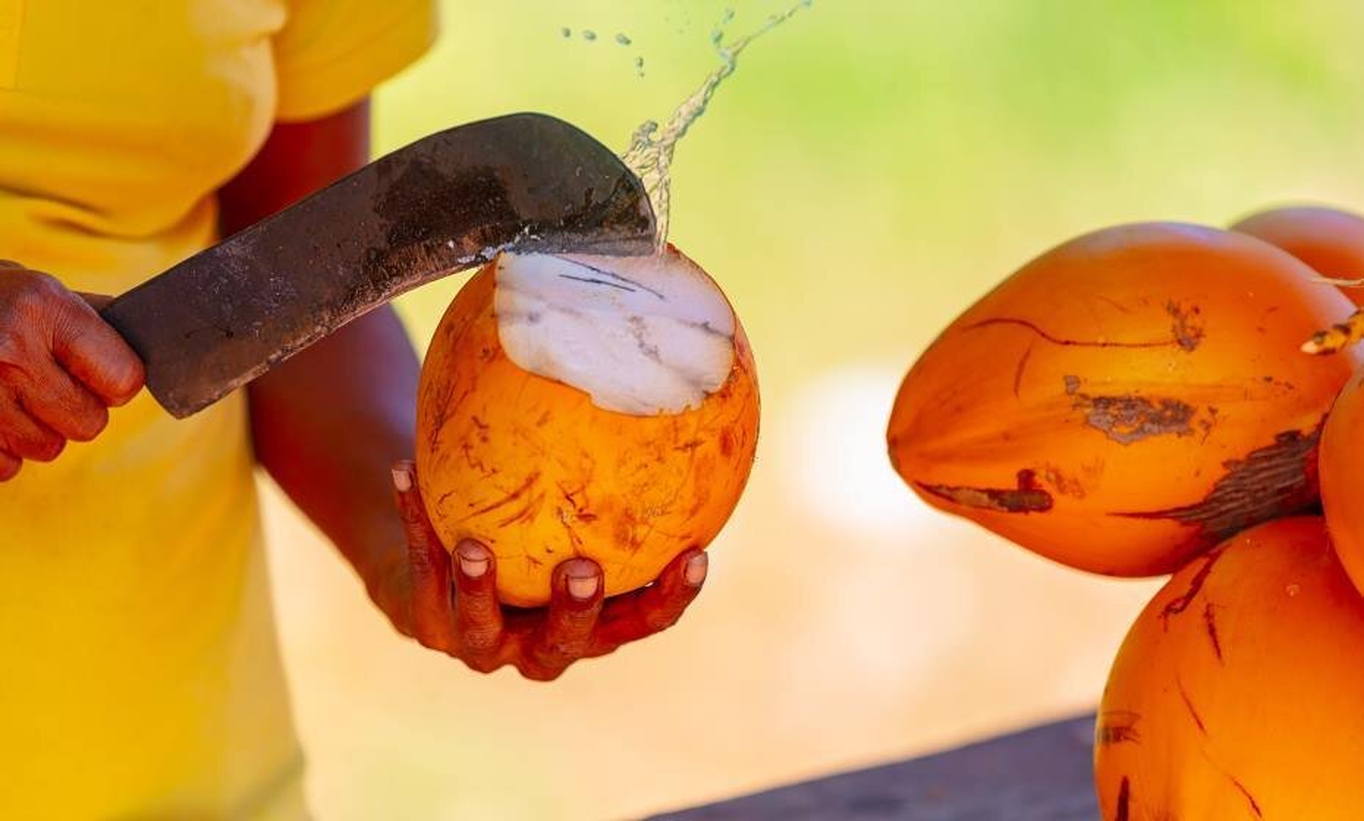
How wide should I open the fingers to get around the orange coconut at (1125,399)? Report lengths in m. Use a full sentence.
The width of the orange coconut at (1125,399) is 0.18 metres.
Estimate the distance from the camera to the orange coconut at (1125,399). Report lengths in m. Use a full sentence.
The orange coconut at (1125,399) appears at a camera distance of 1.27 metres.
